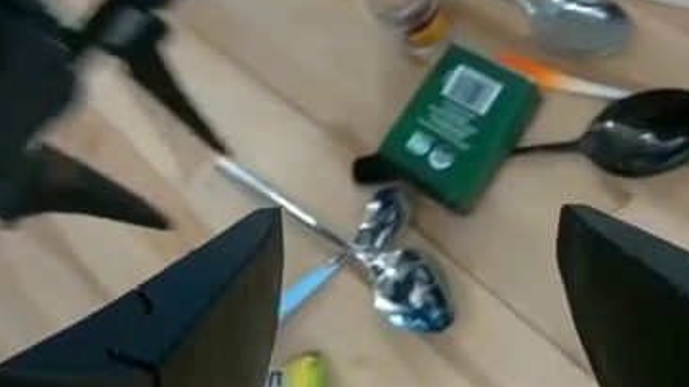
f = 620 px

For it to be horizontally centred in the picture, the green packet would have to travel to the left.
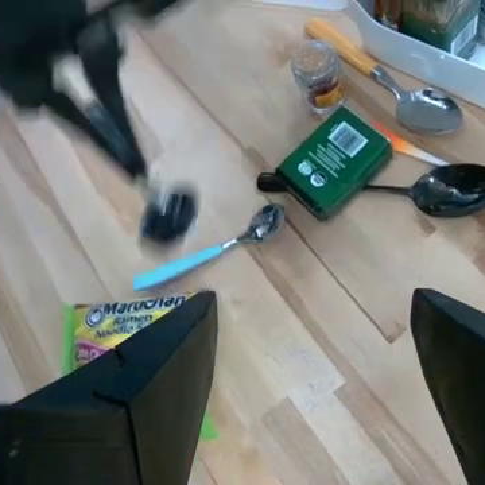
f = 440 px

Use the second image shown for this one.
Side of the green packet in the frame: left.
